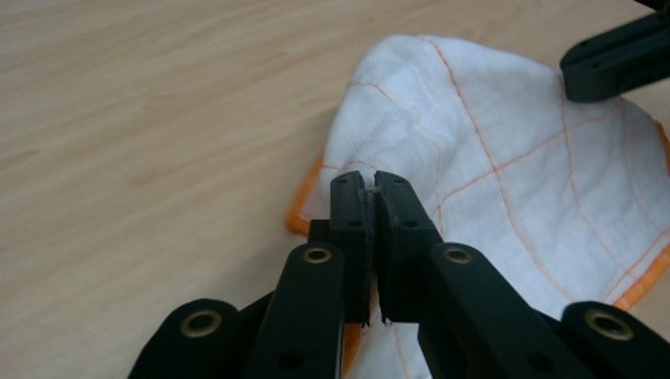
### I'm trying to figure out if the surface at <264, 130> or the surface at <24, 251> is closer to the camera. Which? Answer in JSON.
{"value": "surface at <24, 251>"}

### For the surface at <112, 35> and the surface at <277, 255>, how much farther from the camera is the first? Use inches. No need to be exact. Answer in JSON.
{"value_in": 4}

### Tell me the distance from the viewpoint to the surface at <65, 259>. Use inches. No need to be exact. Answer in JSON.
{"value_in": 7}

